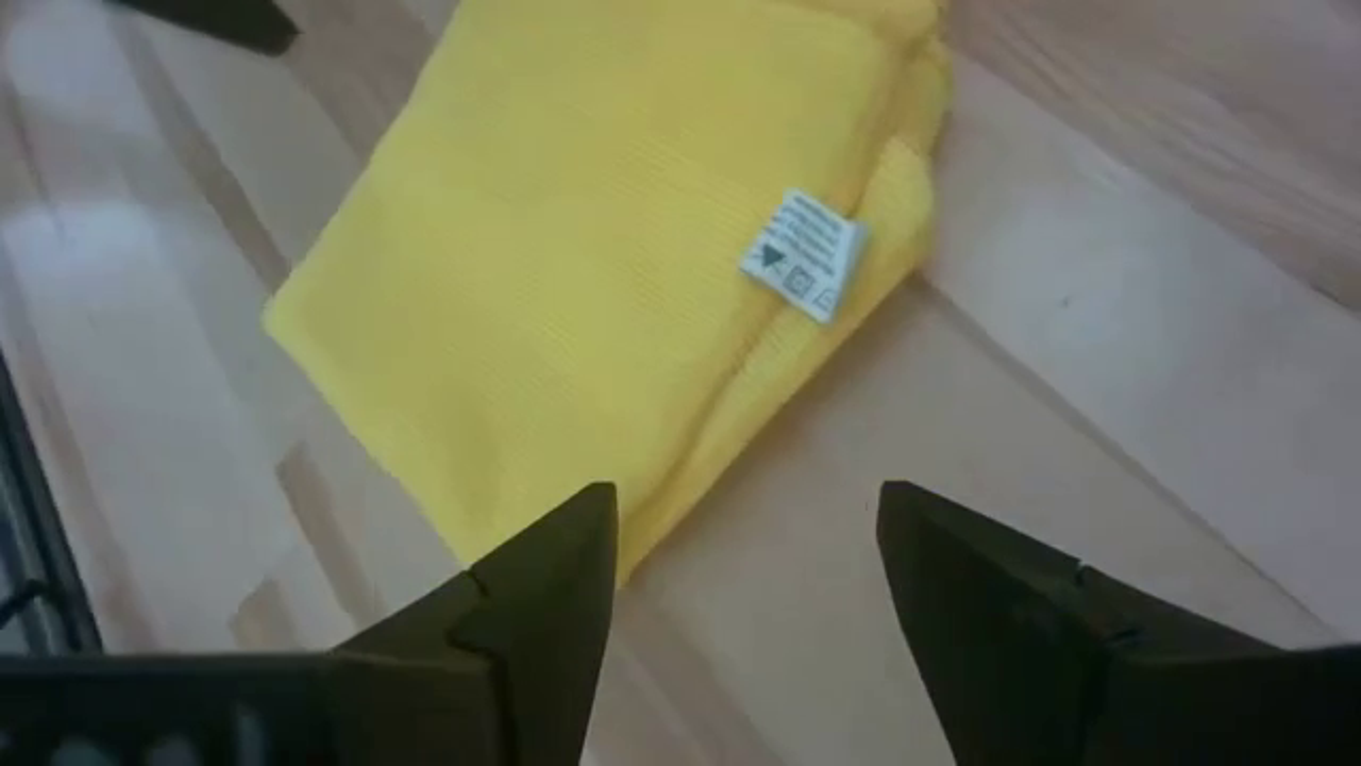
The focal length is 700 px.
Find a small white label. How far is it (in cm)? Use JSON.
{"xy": [802, 250], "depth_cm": 14.4}
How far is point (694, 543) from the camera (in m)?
0.165
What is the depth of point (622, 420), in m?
0.155
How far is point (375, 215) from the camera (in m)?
0.191
